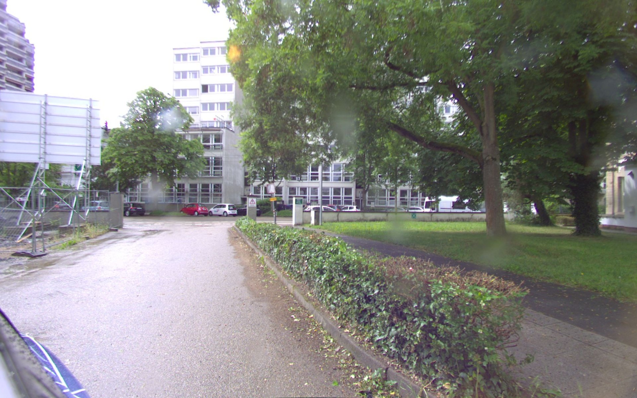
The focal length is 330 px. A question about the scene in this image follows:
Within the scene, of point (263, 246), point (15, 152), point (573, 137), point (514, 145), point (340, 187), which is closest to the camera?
point (263, 246)

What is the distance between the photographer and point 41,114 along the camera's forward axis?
16595mm

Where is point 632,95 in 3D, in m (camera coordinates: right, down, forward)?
(10.86, -3.39, 11.26)

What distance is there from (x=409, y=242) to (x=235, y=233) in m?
8.49

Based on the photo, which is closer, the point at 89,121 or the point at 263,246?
the point at 263,246

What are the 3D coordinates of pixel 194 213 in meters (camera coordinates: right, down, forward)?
(-13.54, 1.73, 37.67)

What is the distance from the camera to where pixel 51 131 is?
17.2m

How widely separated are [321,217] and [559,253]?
38.5 ft

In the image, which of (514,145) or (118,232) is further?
(118,232)

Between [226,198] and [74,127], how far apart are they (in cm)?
2998

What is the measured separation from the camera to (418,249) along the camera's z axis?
9019 mm

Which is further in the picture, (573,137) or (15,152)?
(15,152)

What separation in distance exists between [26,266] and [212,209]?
31654mm

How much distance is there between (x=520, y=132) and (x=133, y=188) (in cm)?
4184

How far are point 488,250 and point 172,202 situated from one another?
156ft

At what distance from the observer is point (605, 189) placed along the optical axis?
1362 cm

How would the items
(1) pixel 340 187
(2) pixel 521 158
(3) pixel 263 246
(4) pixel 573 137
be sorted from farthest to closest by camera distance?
1. (1) pixel 340 187
2. (4) pixel 573 137
3. (2) pixel 521 158
4. (3) pixel 263 246

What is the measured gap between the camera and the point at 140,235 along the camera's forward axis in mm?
14853

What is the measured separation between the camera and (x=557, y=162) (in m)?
14.5

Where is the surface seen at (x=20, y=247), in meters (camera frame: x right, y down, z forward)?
(-9.59, 1.57, 10.83)

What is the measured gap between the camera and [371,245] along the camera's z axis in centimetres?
987

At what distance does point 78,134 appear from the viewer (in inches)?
693

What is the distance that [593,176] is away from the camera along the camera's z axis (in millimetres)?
13606
